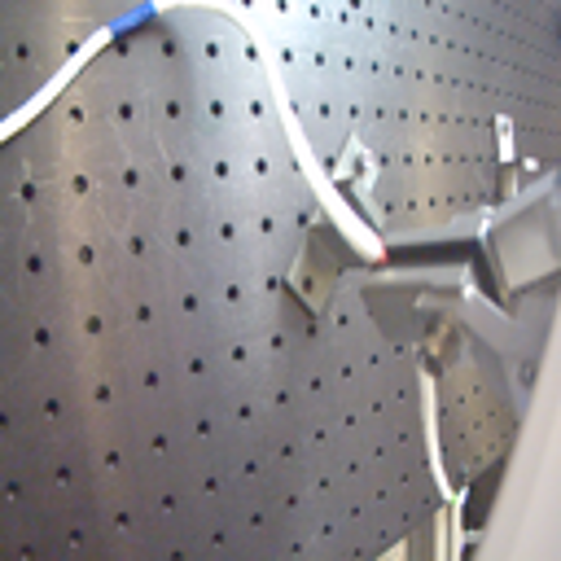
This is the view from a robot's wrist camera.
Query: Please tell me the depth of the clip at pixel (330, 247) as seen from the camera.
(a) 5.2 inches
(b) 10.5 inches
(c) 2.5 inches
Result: (b)
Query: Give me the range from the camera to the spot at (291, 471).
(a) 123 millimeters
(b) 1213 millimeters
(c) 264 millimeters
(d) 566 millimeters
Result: (c)
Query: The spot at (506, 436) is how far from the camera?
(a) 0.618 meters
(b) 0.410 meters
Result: (b)
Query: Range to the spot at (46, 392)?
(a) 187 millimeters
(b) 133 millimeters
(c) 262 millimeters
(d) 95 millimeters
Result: (a)
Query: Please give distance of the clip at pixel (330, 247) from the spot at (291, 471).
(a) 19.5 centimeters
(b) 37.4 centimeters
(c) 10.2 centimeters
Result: (c)
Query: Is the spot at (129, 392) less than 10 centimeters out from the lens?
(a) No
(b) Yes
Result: (a)
